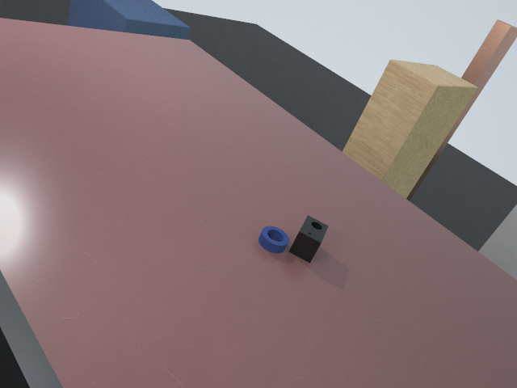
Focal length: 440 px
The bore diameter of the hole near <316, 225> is 0.022 m.
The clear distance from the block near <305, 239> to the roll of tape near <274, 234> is 0.008 m.
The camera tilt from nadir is 60°.
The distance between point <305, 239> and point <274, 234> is 0.064 m.
